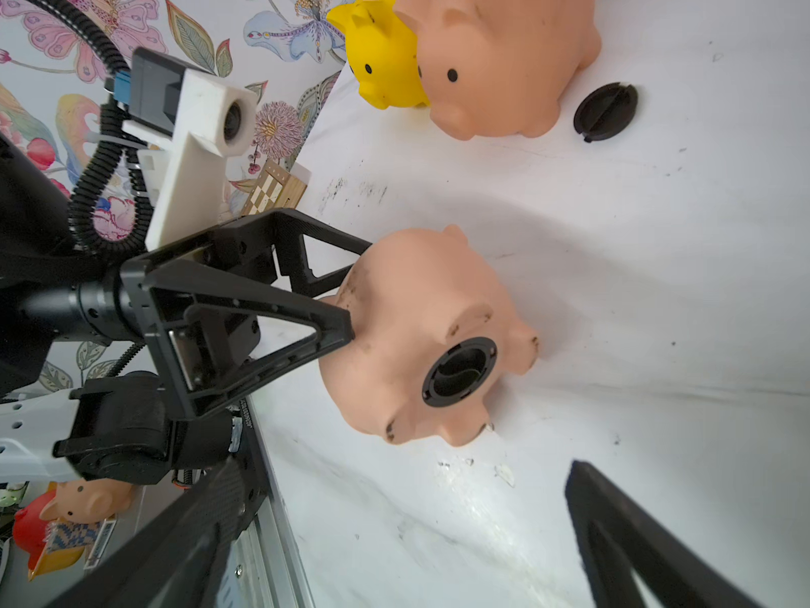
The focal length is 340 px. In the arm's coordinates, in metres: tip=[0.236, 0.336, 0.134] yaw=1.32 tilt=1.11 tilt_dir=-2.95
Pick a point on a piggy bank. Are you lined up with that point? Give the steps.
Piggy bank: at (440, 330)
Going straight down, the gripper lands at: (555, 484)
Offset right in the picture ~ -0.002 m
Offset up in the picture ~ 0.050 m
Picture right, in the arm's axes = (cos(yaw), sin(yaw)) = (cos(1.32), sin(1.32)) = (0.248, 0.969)
Picture up, in the arm's axes = (-sin(yaw), cos(yaw)) = (-0.969, 0.248)
Move = offset right * picture right + offset up * picture up = -0.002 * (0.248, 0.969) + 0.050 * (-0.969, 0.248) = (-0.049, 0.010) m
Goal = tip + move = (0.236, 0.336) + (-0.049, 0.010) = (0.187, 0.346) m
Length of the move = sqrt((-0.049)**2 + 0.010**2) = 0.050 m
Lined up (within 0.02 m)? 0.050 >= 0.02, so no
